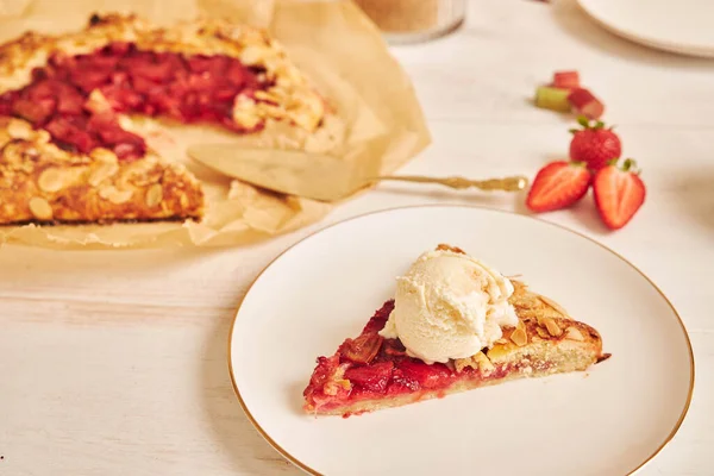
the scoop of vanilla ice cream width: 6.1 cm
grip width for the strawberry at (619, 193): 2.7 cm
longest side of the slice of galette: 12.6 cm
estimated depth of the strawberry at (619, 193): 62.8 cm
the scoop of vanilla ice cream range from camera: 51.2 cm
